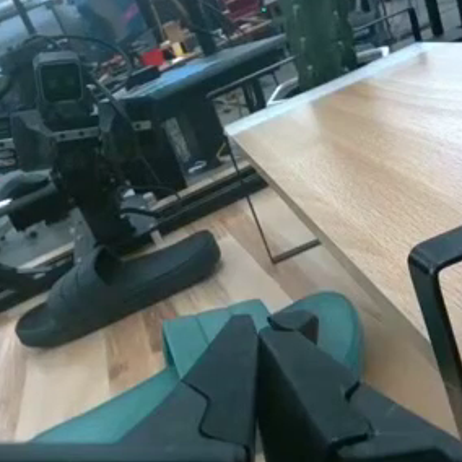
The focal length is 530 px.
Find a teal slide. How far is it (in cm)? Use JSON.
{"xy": [106, 422], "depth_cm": 37.0}
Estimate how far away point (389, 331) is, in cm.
38.1
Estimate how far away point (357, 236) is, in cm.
20.4
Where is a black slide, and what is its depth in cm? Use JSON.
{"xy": [109, 287], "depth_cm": 57.4}
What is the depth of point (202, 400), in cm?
6.8
